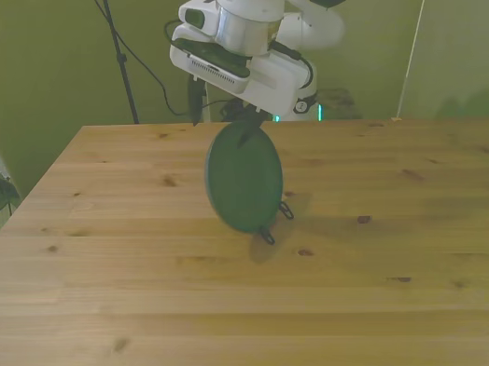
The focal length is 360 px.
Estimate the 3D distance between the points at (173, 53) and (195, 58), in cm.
3.8
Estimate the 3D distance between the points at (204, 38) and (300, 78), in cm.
13.8
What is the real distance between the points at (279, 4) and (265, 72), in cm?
8.7
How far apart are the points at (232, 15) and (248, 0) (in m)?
0.026
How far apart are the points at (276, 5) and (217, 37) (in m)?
0.083
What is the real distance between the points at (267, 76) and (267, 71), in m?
0.010
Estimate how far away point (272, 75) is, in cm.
48.2
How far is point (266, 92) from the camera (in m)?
0.500
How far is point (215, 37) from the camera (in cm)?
46.4
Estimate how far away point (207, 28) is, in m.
0.466
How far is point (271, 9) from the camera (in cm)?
43.3
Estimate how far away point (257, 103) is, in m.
0.517
